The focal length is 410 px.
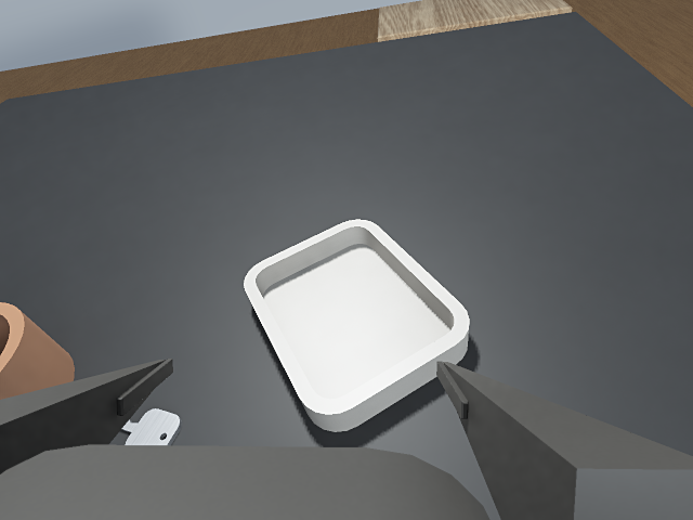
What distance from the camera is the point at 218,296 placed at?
30.1cm

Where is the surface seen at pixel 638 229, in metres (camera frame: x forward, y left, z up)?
(0.281, -0.201, 0.021)

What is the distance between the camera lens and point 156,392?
9.84 inches

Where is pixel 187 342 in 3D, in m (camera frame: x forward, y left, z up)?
(0.274, 0.106, -0.055)

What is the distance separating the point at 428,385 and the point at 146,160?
0.426 m

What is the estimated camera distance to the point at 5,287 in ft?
1.152

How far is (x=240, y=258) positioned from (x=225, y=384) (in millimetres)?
112

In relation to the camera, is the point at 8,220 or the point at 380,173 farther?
the point at 8,220

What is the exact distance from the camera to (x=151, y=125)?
56.3 cm

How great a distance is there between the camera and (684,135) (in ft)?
1.143

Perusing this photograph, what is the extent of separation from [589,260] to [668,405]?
100 mm

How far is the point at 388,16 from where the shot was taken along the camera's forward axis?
1391 mm

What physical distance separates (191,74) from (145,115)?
0.154 meters

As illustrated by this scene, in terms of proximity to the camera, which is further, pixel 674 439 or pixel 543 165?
pixel 543 165

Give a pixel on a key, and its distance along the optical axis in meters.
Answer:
(154, 428), 0.229 meters

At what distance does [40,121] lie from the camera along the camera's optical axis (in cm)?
64.9

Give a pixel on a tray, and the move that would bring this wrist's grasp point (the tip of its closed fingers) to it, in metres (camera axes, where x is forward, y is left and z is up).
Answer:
[355,322], offset (0.104, -0.022, 0.001)

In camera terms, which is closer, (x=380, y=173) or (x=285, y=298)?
(x=285, y=298)

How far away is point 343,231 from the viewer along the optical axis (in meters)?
0.301
